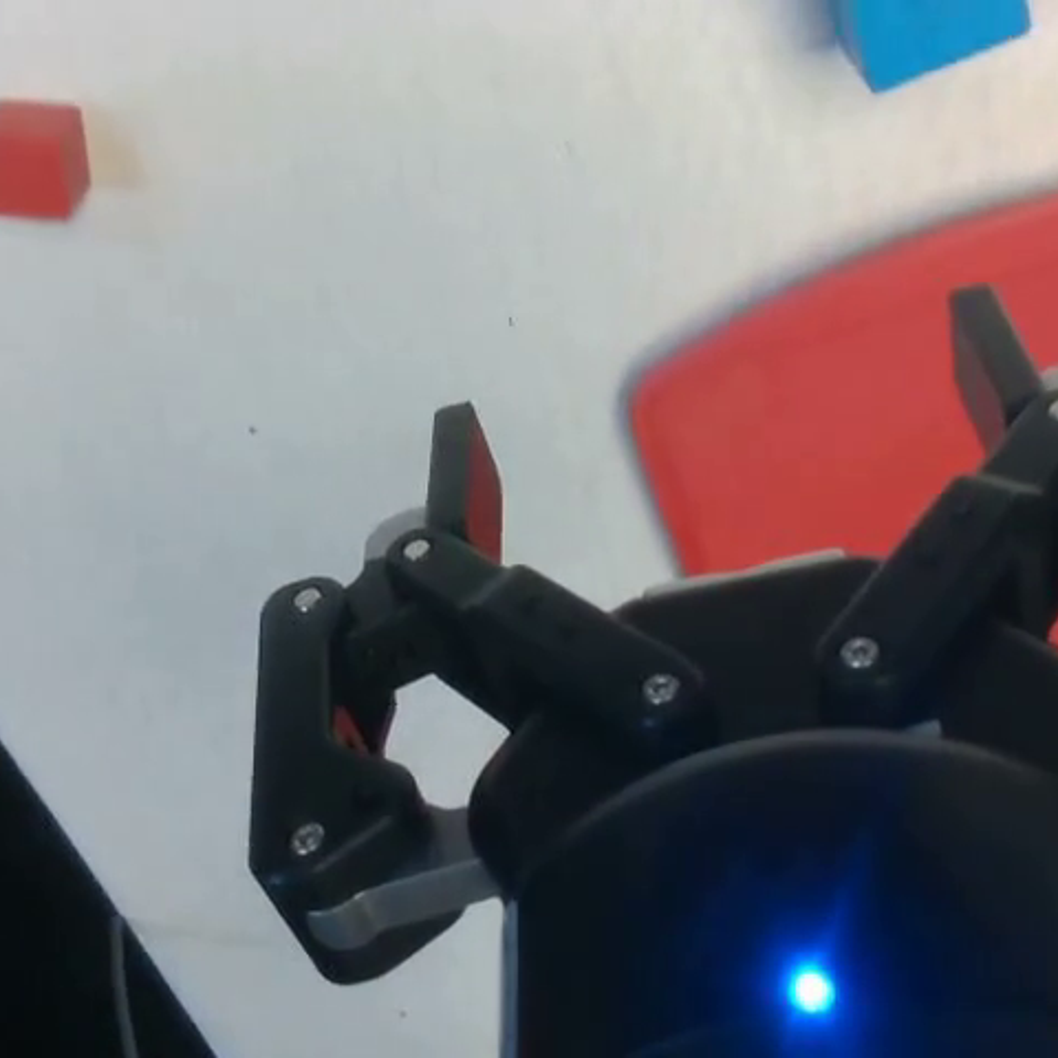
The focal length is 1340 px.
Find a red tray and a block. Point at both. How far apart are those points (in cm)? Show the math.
Red tray: at (805, 428), depth ~ 53.7 cm
Block: at (25, 144), depth ~ 43.5 cm
Difference in the image plane ~ 28.5 cm
Depth difference = 53.7 - 43.5 = 10.2 cm
Total distance = sqrt(difference in the image plane**2 + depth difference**2) = sqrt(28.5**2 + 10.2**2) = 30.3 cm
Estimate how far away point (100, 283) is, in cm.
49.8
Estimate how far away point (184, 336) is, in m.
0.511
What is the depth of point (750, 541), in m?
0.573
